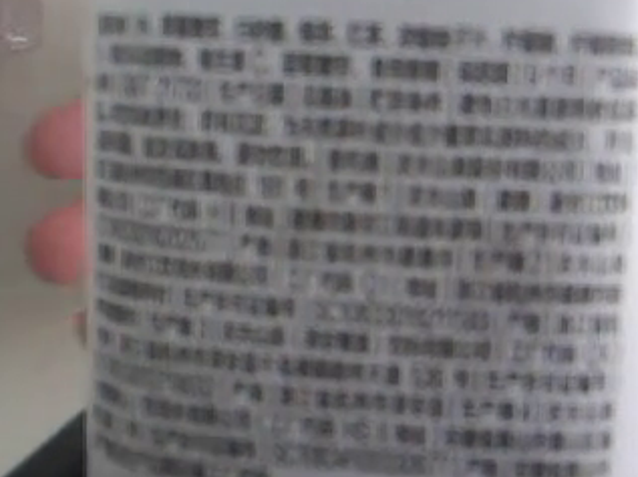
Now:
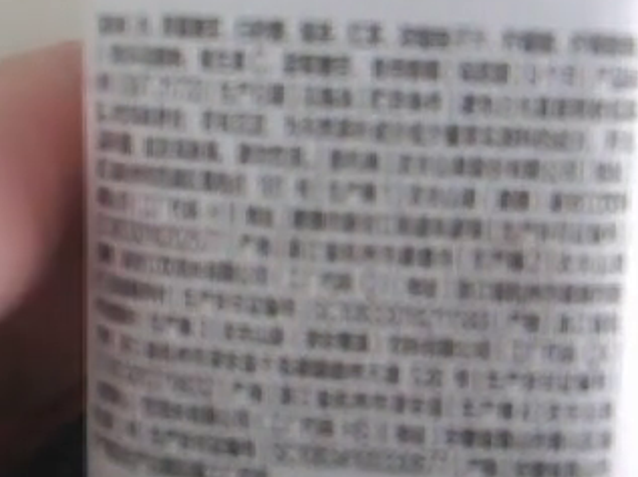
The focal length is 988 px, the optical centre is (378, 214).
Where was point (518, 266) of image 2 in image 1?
moved
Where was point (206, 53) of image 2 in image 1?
moved
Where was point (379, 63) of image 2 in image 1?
moved
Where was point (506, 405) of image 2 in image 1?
moved
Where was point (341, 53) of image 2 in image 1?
moved
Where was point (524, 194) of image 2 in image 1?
moved
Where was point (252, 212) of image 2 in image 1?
moved
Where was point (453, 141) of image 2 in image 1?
moved
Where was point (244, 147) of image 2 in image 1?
moved
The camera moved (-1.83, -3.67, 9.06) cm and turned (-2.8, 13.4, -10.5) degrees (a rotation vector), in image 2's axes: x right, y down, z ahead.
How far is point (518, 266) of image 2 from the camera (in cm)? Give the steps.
In image 1: it moved, so can't triangulate
Depth ~ 8.0 cm
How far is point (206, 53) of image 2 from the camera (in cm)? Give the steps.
In image 1: it moved, so can't triangulate
Depth ~ 8.0 cm
